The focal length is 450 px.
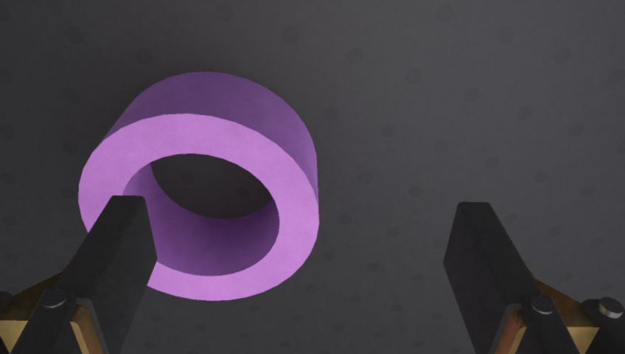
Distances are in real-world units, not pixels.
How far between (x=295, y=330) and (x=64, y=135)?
206 mm

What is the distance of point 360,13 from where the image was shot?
0.694 feet

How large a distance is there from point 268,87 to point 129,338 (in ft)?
0.770

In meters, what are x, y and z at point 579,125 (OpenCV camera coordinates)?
(0.145, -0.028, 0.246)

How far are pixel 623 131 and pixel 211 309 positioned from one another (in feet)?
0.929

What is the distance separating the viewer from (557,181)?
26.6cm

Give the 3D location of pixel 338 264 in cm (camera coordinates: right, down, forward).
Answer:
(1.8, 5.9, 30.2)

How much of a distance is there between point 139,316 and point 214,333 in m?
0.056

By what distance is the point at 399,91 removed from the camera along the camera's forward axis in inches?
9.19

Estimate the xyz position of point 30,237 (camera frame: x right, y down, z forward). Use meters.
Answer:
(-0.179, 0.038, 0.286)

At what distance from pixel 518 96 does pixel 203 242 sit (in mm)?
190

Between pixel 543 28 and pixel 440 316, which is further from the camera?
pixel 440 316

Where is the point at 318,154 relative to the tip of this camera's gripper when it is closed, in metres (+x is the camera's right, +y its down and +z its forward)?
(0.006, -0.029, 0.119)

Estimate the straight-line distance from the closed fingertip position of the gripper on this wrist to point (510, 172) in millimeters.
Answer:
175

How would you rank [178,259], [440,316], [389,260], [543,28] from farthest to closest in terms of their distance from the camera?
[440,316] > [389,260] > [178,259] > [543,28]

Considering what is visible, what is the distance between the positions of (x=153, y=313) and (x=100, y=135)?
0.146 meters

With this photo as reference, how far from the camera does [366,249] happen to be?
29.5 centimetres

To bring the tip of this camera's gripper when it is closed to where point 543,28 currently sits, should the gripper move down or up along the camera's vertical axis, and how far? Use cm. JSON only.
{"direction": "up", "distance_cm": 8.8}

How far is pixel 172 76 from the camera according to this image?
228 mm

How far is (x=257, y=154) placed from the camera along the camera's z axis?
0.649 feet

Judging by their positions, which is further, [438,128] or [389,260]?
[389,260]

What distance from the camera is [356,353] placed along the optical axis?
356 mm

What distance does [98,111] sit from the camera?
0.781 ft

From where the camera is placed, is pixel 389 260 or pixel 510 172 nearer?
pixel 510 172

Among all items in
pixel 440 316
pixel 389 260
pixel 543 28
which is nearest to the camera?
pixel 543 28

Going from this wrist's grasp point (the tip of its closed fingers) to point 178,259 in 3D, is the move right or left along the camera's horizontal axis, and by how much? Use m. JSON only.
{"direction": "left", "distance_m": 0.069}

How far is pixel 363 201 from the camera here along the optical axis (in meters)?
0.273
